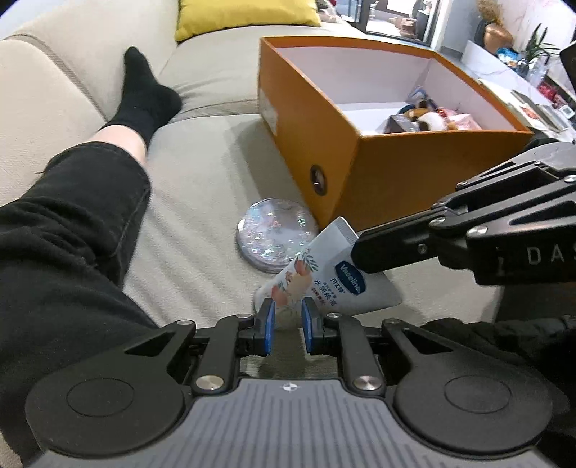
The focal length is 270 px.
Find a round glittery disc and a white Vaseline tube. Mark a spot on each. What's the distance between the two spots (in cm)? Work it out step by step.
Round glittery disc: at (275, 234), depth ≈ 23.9 cm
White Vaseline tube: at (317, 273), depth ≈ 14.8 cm
Gap across the image ≈ 3.8 cm
Depth gap = 23.9 - 14.8 = 9.1 cm
Total distance = √(gap across the image² + depth gap²) = √(3.8² + 9.1²) = 9.9 cm
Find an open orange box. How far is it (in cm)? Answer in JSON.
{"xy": [378, 179], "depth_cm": 18.5}
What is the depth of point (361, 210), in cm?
21.5
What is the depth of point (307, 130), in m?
0.21
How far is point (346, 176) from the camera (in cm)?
17.4
